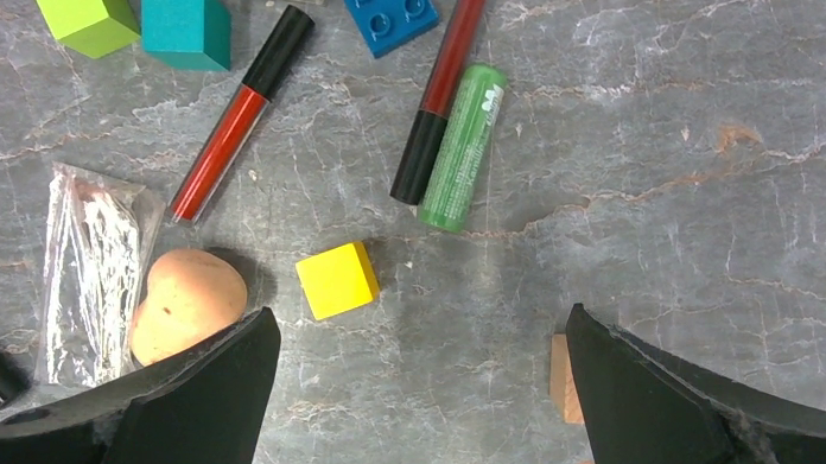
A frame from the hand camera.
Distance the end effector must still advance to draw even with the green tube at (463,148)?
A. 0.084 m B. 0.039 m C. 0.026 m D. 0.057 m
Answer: A
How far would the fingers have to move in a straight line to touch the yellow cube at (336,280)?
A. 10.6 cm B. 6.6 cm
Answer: B
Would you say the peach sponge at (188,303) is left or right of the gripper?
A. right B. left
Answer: B
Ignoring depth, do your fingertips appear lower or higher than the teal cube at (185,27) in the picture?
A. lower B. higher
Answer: A
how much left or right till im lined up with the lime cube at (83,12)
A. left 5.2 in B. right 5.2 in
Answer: A
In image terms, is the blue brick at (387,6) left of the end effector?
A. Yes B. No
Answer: A
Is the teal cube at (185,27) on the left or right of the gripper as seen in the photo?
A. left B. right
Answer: A
